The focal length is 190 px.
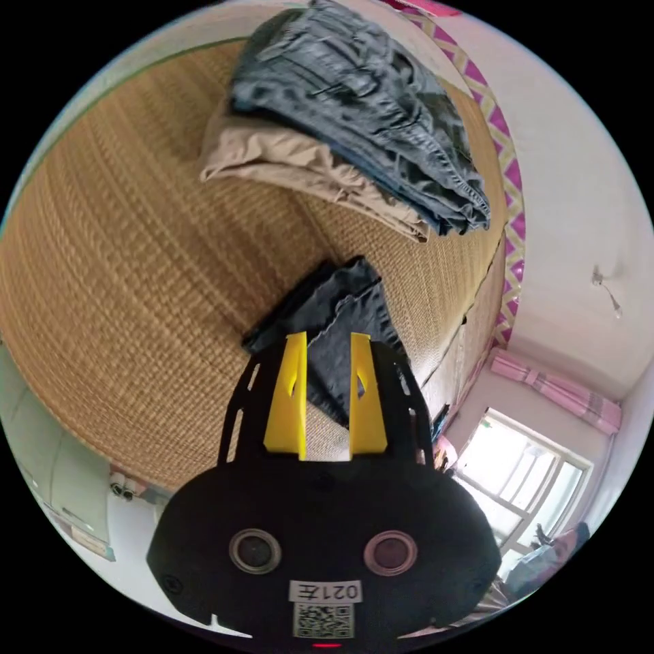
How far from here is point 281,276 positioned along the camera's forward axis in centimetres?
31.2

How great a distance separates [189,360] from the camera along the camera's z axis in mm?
261

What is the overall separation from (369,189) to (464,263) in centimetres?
76.7

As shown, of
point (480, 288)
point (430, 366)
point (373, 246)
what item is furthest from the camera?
point (480, 288)

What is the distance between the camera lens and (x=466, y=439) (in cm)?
215.9

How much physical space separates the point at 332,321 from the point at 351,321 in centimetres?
5.9

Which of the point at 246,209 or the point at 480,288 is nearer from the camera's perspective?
the point at 246,209

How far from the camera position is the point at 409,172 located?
246 millimetres

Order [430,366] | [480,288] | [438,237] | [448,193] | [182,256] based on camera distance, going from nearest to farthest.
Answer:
[182,256] < [448,193] < [438,237] < [430,366] < [480,288]

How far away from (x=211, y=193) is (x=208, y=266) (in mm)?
110

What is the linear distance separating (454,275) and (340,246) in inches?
25.32

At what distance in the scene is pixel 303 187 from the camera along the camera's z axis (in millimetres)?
267

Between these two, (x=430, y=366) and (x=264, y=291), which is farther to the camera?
(x=430, y=366)

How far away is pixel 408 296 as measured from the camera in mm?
533

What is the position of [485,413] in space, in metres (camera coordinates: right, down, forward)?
(2.426, 1.257, 2.215)

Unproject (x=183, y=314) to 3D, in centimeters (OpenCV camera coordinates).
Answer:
(-21.7, -2.7, 23.9)

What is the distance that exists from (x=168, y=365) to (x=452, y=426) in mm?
3359

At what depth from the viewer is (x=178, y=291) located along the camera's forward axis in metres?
0.225

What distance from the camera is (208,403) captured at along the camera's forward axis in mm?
297

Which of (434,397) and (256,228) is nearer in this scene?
(256,228)

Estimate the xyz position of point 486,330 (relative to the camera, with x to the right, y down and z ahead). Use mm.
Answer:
(1832, -28, 1777)

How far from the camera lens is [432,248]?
0.544 m

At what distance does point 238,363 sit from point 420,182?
0.461 m
